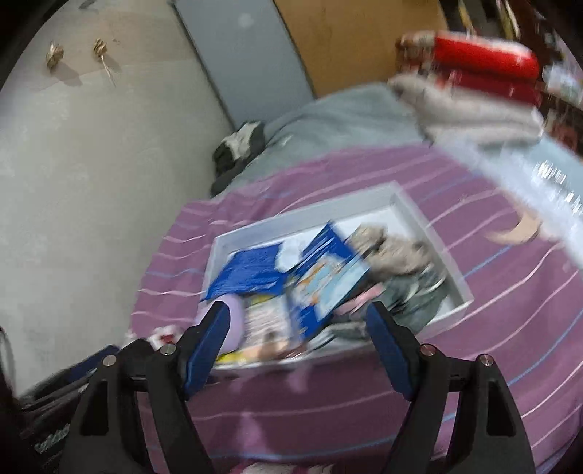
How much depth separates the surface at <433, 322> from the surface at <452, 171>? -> 5.1 inches
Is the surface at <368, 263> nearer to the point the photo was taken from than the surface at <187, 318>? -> yes
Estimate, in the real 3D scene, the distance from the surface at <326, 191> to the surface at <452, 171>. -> 8.1 inches
